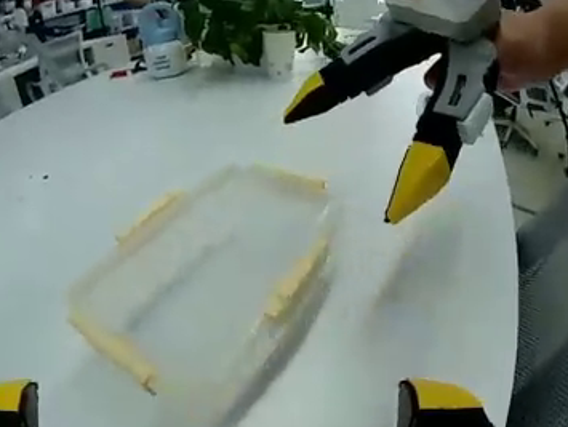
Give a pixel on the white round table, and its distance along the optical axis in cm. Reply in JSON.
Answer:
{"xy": [15, 224], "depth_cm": 31.6}

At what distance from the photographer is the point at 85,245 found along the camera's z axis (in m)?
0.29

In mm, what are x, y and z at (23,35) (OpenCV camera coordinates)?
(-3436, -2551, 3143)

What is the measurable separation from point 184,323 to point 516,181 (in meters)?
2.58

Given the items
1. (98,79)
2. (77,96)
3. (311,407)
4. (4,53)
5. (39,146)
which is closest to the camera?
(311,407)

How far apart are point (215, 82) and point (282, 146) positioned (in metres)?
0.39

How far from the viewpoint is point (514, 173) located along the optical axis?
2.15 m

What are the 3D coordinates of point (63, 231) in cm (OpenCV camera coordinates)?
(-23.5, 1.7, 30.8)

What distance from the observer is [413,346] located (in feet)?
0.71

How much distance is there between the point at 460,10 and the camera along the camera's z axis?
161 millimetres

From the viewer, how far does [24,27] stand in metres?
3.15

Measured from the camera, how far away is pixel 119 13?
12.992ft

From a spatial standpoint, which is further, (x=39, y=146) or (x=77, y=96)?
(x=77, y=96)

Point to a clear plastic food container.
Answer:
[208,279]

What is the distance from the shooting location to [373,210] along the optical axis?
34.4cm

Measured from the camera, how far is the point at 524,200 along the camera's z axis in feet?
6.11

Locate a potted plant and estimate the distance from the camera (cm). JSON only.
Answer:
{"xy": [263, 8], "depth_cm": 64.7}

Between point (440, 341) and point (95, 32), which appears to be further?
point (95, 32)

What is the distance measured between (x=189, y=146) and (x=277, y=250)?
0.803ft

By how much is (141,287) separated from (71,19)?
5.31m
